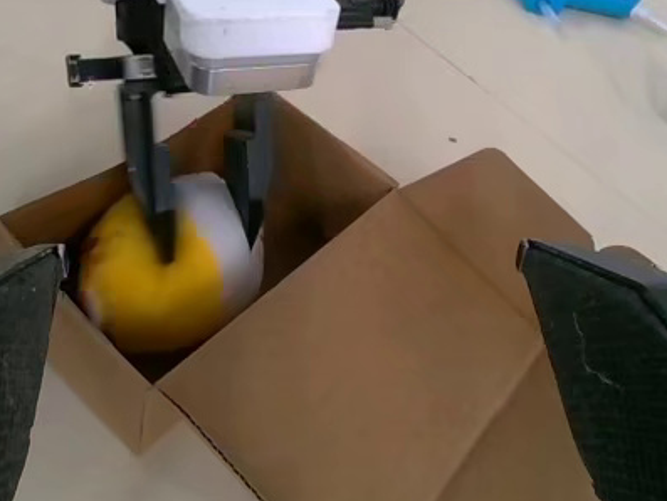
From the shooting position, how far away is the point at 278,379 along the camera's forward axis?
0.230 meters

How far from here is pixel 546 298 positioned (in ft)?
0.324

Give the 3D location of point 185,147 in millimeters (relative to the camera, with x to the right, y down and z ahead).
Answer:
(-66, -46, 287)

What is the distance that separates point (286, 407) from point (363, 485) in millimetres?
36

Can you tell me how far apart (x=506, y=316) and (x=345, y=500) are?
10.9 cm

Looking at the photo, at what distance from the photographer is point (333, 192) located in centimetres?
31.7

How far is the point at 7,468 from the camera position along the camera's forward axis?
7.7 cm

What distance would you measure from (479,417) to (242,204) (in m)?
0.127

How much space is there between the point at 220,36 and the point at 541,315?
0.120 m

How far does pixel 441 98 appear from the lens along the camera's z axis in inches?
17.88

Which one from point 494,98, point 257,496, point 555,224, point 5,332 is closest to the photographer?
point 5,332

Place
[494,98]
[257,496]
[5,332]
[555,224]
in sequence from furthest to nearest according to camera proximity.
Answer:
[494,98] > [555,224] > [257,496] > [5,332]

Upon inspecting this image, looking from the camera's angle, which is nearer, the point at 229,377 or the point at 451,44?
the point at 229,377

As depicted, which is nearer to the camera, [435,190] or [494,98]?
[435,190]

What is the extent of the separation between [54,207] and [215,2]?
0.389 ft

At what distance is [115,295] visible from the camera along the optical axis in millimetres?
254

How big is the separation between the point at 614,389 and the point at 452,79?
41.7 centimetres

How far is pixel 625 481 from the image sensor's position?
0.263ft

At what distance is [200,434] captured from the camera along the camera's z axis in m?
0.212

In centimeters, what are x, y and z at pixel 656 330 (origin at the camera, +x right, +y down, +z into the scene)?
(3.4, 0.8, 7.4)

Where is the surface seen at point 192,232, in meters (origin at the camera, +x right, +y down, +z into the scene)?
(-0.058, -0.007, 0.265)

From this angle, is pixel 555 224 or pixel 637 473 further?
pixel 555 224

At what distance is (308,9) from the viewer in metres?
0.185
